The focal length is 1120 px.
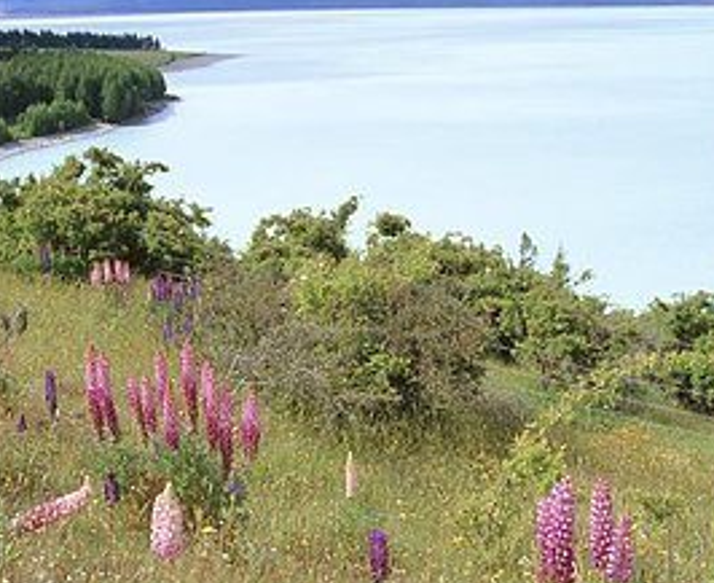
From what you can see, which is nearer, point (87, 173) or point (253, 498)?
point (253, 498)

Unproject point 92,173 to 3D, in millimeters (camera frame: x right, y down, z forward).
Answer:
(-4341, -1924, 18238)

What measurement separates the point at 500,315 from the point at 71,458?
19996 mm

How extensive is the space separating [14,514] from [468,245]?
23675 mm

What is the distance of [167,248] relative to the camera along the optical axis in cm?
1790

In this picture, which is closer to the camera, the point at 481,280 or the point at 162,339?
the point at 162,339

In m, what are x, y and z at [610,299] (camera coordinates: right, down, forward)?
(6.94, 0.25, 31.15)

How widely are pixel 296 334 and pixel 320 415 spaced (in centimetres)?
120

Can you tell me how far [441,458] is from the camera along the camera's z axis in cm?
1005

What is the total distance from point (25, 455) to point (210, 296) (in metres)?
6.77

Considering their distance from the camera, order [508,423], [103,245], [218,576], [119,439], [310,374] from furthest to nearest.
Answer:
[103,245] > [508,423] > [310,374] > [119,439] > [218,576]

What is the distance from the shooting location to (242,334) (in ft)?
39.9

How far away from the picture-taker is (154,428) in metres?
5.97

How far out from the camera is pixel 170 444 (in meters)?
5.80

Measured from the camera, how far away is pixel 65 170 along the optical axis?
1799 centimetres

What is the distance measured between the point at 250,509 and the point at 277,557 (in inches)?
37.8

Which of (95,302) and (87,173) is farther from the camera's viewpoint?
(87,173)

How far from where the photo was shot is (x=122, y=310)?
1358 centimetres

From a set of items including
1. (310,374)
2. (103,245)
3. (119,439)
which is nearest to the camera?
(119,439)

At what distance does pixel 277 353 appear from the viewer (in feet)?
36.1

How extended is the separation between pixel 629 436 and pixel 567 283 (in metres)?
14.5

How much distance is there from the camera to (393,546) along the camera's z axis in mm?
6182

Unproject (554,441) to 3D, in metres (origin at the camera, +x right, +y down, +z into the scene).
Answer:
(2.13, 1.64, 12.20)
